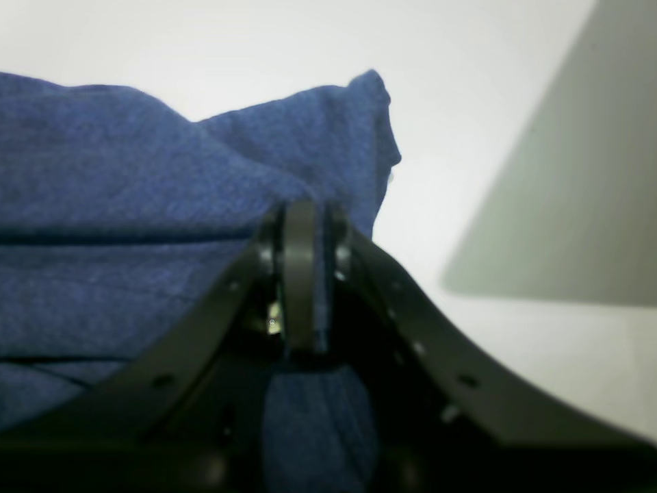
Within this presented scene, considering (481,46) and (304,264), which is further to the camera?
(481,46)

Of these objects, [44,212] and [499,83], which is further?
[499,83]

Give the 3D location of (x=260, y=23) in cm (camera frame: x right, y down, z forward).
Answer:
(-3.0, -9.9, 16.7)

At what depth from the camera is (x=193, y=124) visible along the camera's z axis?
135 millimetres

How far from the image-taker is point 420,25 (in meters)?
0.180

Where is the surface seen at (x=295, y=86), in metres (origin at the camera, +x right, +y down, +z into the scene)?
(-0.014, -0.070, 0.165)

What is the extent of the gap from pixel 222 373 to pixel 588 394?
17.5 centimetres

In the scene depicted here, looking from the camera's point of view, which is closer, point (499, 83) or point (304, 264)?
point (304, 264)

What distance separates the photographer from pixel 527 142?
0.594ft

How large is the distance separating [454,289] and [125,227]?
0.130 meters

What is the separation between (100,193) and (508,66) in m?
0.192

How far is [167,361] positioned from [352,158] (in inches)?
3.87

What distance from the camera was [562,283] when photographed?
6.80 inches

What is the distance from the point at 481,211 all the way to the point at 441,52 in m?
0.080

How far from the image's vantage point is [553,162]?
18.2cm

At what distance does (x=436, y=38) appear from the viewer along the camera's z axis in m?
0.181

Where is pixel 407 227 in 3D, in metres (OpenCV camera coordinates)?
(0.035, -0.008, 0.163)

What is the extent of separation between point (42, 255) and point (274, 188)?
0.260ft

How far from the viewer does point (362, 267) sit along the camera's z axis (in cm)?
8.9

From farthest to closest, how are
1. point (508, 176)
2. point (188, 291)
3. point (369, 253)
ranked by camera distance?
point (508, 176) → point (188, 291) → point (369, 253)

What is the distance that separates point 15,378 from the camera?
4.69 inches

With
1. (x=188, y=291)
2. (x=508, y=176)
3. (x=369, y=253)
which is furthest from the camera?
(x=508, y=176)

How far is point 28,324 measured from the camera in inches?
4.66
